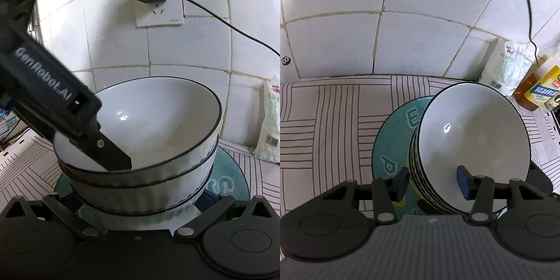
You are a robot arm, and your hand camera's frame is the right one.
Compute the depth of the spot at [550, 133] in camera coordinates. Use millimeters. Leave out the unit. 363
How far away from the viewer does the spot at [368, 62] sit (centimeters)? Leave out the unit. 22.4
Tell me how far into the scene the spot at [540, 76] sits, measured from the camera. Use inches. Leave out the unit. 11.4
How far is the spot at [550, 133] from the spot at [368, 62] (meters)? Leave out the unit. 0.497
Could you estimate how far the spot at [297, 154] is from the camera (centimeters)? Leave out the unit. 18.9
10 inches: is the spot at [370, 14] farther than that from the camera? no
